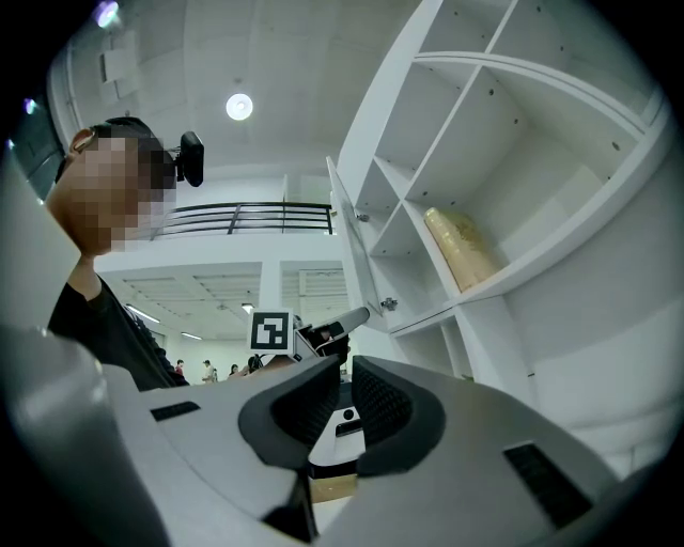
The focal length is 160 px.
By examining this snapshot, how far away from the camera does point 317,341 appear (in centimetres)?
23.0

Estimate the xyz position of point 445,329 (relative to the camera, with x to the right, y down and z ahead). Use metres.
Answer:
(0.394, 0.217, 0.551)

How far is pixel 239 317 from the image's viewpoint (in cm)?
401.4

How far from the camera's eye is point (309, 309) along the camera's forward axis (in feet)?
13.191

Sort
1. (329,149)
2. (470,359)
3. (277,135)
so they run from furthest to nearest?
(329,149) → (277,135) → (470,359)

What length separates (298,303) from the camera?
12.034 ft

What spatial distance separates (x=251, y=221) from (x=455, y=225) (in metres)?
2.860

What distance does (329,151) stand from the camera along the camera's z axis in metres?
3.340

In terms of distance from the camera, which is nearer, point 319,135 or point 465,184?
point 465,184

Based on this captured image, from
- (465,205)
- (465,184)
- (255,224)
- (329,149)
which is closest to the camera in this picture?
(465,184)

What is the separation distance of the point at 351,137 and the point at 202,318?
540.7cm

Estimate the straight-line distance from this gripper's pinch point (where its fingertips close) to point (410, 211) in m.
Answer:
0.429

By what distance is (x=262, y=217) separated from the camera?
250.6cm

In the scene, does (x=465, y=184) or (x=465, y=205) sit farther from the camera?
(x=465, y=205)

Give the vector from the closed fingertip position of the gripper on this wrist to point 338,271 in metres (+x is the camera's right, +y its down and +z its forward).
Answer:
(-0.095, -0.092, 2.755)

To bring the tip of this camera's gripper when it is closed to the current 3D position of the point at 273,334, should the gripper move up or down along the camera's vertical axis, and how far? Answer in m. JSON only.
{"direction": "down", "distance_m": 0.031}

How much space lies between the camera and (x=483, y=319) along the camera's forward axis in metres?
0.280

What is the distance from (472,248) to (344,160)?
2.151 meters

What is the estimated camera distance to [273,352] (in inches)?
7.63

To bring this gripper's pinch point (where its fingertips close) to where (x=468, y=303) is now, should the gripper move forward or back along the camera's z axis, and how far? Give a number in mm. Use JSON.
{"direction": "forward", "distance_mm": 183}

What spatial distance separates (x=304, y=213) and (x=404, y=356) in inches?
110.64

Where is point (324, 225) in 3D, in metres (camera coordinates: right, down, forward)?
(-0.343, -0.843, 2.741)

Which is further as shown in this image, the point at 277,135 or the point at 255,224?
the point at 277,135

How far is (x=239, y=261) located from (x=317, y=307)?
99.56 inches

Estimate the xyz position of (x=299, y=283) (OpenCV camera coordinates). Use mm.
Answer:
(-773, 168, 2762)

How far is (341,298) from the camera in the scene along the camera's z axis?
12.548 ft

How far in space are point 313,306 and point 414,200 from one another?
373.1cm
